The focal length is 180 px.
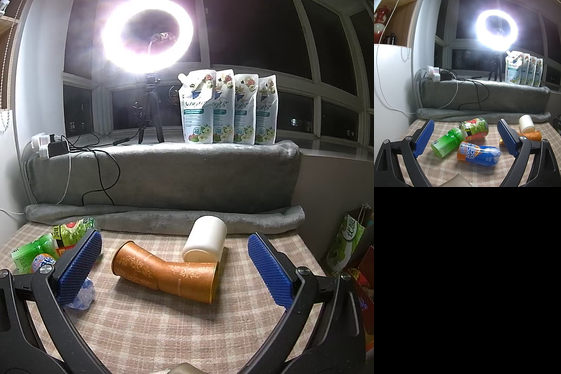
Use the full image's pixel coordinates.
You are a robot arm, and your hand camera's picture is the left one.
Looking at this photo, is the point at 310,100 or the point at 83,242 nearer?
the point at 83,242

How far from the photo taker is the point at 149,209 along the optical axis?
1.437ft

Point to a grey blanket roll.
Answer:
(164, 217)

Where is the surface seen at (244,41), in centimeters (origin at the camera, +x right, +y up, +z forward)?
(41.8, 98.6, 86.2)

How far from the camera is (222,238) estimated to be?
319 mm

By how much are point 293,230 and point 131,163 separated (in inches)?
17.39

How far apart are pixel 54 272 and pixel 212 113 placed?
0.492 m

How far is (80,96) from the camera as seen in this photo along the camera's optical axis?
0.833 metres

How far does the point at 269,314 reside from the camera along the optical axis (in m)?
0.202

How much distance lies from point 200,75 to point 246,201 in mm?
366

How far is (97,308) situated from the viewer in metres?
0.210

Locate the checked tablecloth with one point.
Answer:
[172,325]

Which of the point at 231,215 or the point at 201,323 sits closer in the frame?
the point at 201,323

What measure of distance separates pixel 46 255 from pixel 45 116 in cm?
59.7

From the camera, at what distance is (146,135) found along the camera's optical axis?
20.08 inches

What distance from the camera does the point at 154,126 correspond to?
484 millimetres

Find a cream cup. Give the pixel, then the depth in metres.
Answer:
(205, 240), 0.295 metres

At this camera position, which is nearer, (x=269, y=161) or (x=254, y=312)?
(x=254, y=312)

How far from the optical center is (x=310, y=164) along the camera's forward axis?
39.3 cm

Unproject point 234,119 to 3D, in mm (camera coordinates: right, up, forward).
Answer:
(144, 197, 483)
